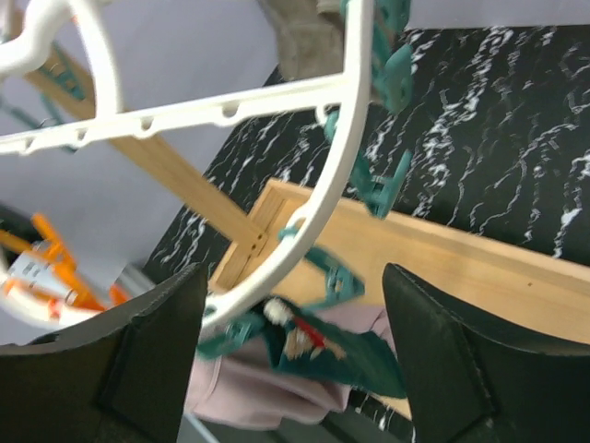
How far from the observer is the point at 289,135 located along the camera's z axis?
79.7cm

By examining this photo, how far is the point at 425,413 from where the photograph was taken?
0.339 feet

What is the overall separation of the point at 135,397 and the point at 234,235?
544 mm

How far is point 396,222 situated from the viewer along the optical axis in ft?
1.72

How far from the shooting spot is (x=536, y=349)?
6.3 centimetres

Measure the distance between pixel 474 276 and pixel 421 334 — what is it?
43.3 cm

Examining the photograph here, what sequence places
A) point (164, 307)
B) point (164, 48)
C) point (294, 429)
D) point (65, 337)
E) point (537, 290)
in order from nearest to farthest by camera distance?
point (65, 337) < point (164, 307) < point (537, 290) < point (294, 429) < point (164, 48)

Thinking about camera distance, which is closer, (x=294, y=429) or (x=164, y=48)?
(x=294, y=429)

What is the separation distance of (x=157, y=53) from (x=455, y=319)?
0.83 meters

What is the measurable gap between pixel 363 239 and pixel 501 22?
1.574 ft

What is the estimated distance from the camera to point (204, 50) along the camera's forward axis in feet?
2.67

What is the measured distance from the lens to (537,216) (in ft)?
1.59

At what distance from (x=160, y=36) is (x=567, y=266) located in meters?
0.81

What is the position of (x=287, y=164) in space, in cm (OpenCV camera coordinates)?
(-2.4, -12.7, 75.9)

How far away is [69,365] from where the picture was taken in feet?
0.20

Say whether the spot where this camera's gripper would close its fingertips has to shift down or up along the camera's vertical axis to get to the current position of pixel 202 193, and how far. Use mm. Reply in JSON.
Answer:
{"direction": "up", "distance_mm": 67}

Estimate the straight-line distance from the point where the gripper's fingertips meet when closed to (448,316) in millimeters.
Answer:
72

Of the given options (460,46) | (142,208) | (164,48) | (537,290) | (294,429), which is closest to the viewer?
(537,290)

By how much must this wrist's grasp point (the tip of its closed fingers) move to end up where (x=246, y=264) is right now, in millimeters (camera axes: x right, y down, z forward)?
(-95, 53, 524)

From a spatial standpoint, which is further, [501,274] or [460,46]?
[460,46]

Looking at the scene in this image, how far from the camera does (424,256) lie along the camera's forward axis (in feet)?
1.75

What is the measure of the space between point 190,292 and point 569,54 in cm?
70.8

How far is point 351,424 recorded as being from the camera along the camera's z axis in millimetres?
479

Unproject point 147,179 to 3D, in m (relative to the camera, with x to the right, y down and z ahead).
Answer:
(-0.342, -0.104, 0.812)

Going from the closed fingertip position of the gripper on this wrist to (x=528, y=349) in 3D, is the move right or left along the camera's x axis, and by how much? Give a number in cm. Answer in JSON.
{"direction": "right", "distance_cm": 4.2}

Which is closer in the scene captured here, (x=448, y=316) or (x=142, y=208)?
(x=448, y=316)

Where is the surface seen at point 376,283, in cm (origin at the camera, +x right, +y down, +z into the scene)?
(11.8, 8.8, 54.7)
